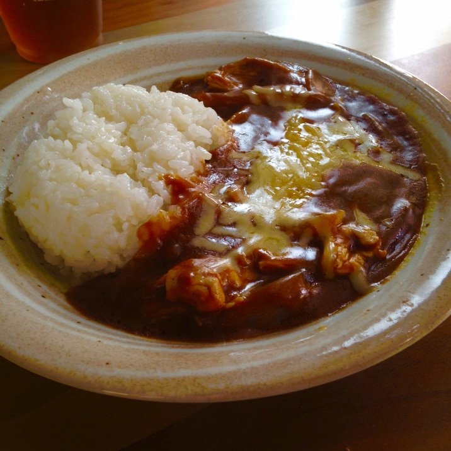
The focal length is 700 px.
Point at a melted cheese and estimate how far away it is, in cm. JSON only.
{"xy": [290, 183], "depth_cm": 35.2}
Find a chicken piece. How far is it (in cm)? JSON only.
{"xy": [202, 283], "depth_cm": 30.5}
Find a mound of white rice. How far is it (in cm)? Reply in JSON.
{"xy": [109, 171], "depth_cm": 35.8}
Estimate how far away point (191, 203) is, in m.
0.342
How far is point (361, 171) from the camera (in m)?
0.360
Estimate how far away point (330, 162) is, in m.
0.365
